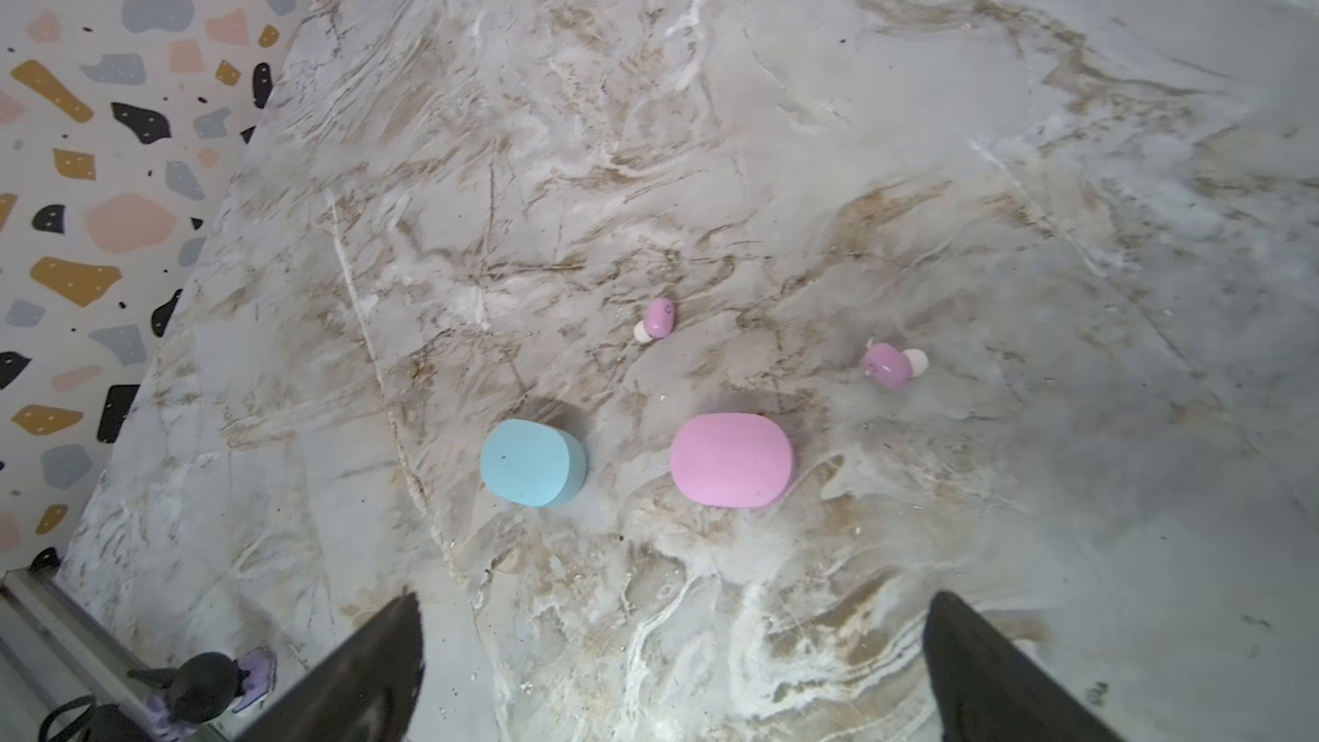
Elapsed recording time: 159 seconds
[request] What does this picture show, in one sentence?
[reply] The picture shows two small rounded cases, one light blue and one pink, together with two small pink and white earbud-like pieces, viewed from above a gripper's fingers.
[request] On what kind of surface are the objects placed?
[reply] A marble-patterned surface
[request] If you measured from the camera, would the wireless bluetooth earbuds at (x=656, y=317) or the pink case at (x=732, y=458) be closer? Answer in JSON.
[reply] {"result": "pink case"}
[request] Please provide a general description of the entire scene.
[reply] A light blue rounded case and a pink rounded case rest on a grey and brown marble-patterned surface, with two small pink objects with white tips, resembling earbuds, lying nearby. A white area with multicoloured terrazzo-style patches is visible at the upper left. Dark, blurred gripper fingers appear at the bottom edge.
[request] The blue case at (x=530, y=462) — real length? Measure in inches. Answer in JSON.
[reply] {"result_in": 2.4}
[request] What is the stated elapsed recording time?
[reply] The elapsed recording time is 159 seconds.
